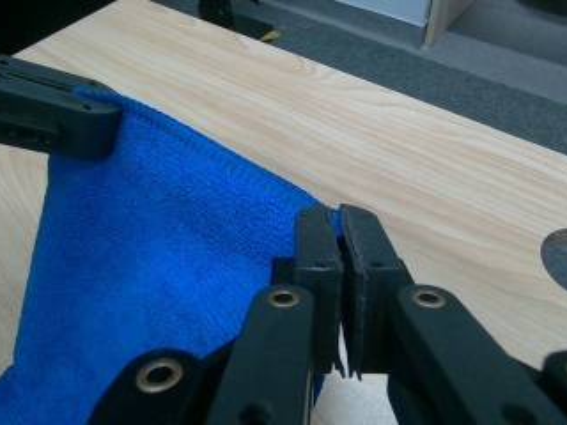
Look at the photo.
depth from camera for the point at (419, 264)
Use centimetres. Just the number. 23.4
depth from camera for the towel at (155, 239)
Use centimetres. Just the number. 13.2
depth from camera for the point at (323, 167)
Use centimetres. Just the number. 28.9
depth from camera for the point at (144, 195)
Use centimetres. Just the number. 13.7
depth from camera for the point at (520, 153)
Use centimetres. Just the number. 27.8
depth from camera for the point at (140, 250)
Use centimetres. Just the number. 13.6
